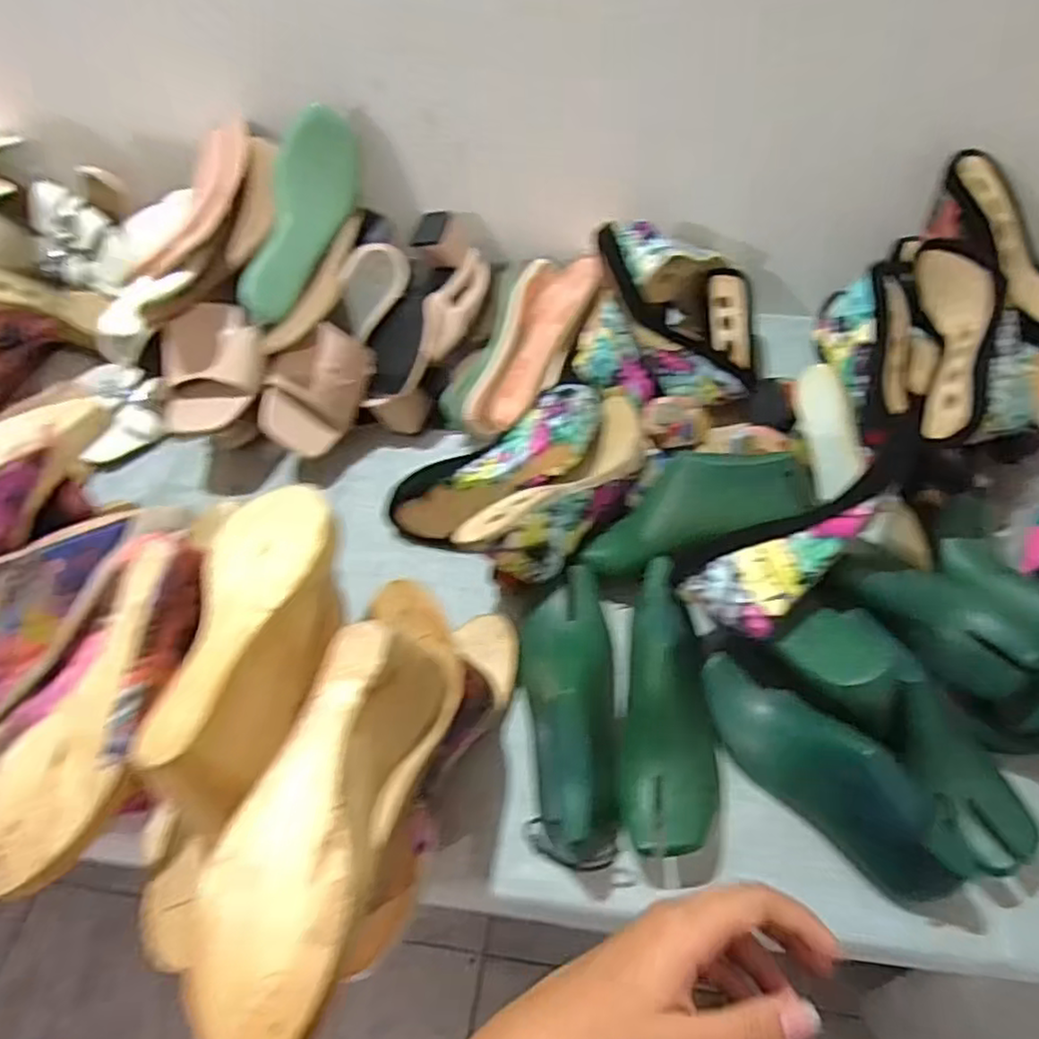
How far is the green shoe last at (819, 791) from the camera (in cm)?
52.9
